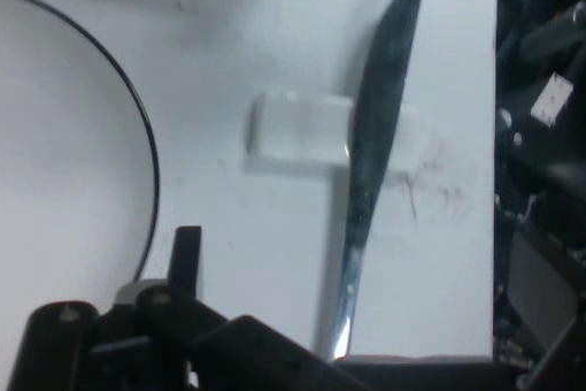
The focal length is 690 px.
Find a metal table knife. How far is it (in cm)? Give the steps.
Position in the image: (385, 73)
Edge pixels: (350, 165), (385, 172)
Size in pixels = √((385 − 350)² + (172 − 165)²) = 36 px
Real size ≈ 1.5 cm
Depth = focal length × real size ÷ size in pixels = 690 × 1.5 ÷ 36 = 28.8 cm
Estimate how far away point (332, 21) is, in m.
0.32
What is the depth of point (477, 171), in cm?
31.6
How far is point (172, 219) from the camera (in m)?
0.31
